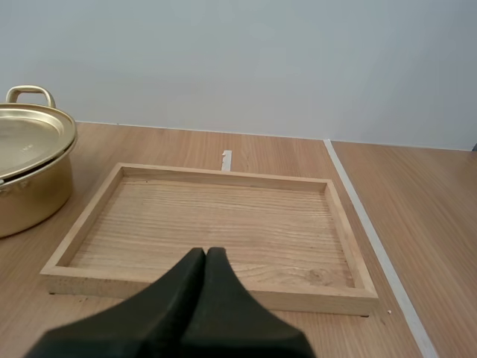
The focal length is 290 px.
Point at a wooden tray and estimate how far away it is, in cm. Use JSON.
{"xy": [282, 227], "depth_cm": 30.0}
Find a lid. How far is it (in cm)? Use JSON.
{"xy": [37, 133], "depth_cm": 29.6}
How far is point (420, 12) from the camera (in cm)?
37.6
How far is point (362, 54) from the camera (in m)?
0.408
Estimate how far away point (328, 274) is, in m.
0.256
